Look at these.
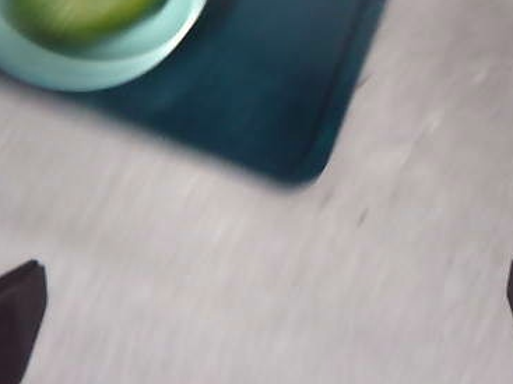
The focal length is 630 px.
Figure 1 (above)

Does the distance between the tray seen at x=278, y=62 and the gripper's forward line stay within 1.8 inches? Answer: Yep
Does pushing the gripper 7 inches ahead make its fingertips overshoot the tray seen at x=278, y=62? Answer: Nope
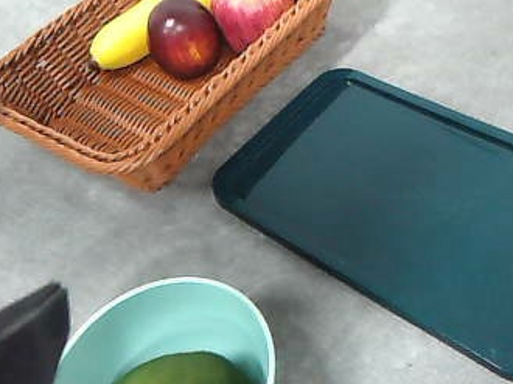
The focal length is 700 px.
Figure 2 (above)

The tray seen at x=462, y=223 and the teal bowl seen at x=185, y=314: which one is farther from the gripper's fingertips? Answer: The tray
